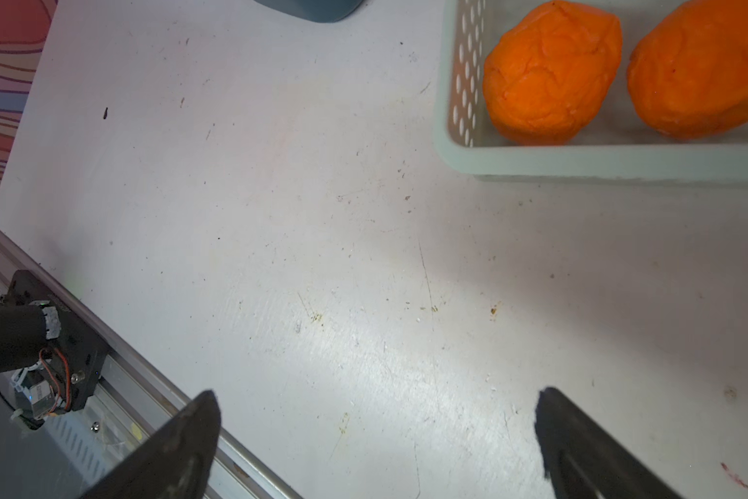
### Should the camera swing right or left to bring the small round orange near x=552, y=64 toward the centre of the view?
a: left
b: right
b

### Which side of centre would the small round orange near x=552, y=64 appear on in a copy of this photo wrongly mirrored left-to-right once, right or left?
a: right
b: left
b

